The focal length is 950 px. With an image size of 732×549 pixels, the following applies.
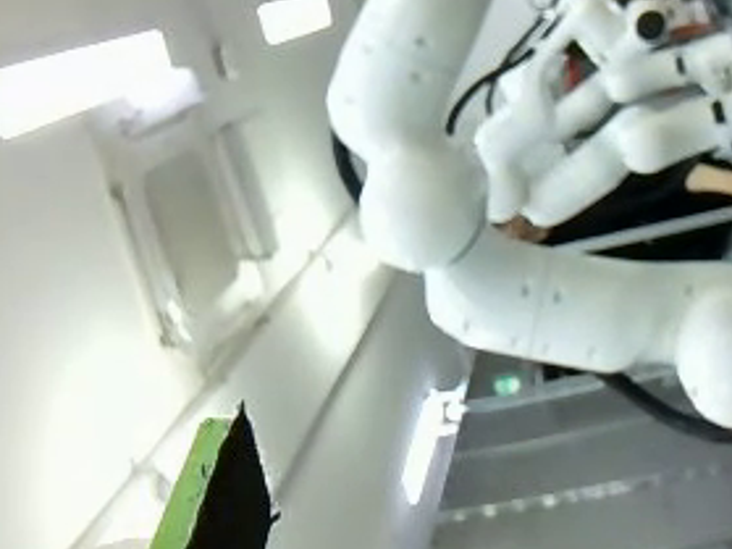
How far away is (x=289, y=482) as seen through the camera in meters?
3.714

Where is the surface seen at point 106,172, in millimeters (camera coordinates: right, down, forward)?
(-829, -311, 2966)

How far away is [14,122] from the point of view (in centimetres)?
255.3

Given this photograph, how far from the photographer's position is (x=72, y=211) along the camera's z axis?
274.7cm

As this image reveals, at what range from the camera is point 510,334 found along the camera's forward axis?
91.0cm

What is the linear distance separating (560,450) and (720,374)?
428.4 cm

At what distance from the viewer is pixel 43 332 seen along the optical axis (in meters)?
2.519

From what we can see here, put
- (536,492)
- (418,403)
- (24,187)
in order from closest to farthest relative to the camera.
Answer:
(24,187)
(536,492)
(418,403)

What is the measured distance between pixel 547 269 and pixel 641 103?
4.290 ft

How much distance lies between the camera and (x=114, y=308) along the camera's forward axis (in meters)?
2.871

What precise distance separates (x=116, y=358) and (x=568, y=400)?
3.165 metres

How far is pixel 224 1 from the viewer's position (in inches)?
160.84

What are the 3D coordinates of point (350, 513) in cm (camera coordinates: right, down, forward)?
(-8.2, 106.8, 420.6)

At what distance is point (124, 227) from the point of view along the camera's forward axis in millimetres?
3012

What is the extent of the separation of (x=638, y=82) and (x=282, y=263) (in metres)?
2.395

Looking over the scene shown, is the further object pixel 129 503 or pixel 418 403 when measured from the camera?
pixel 418 403

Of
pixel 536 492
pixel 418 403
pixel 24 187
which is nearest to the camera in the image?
pixel 24 187

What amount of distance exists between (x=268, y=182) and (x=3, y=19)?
5.835 feet

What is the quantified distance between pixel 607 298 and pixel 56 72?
231.8 centimetres

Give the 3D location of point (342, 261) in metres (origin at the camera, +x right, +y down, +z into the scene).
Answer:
(-0.121, -0.064, 4.824)

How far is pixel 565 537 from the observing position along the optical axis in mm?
4399
